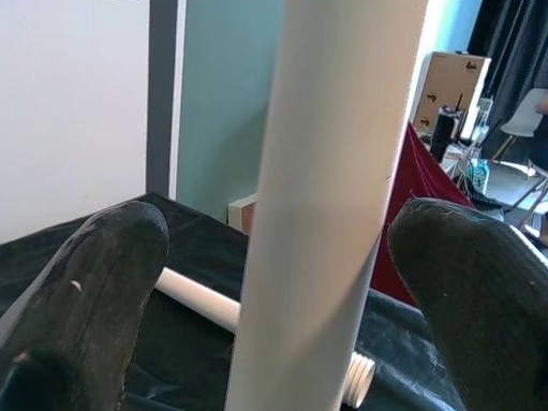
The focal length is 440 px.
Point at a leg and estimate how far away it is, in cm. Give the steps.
Position in the image: (325, 213)
Endpoints: (258, 190), (385, 210)
Size in pixels = √((385 − 258)² + (210 − 190)²) = 129 px
Physical size ≈ 2.7 cm
Distance from the camera = focal length × physical size ÷ size in pixels = 440 × 2.7 ÷ 129 = 9.2 cm
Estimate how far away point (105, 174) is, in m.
0.856
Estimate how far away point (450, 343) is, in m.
0.078
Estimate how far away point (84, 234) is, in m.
0.075
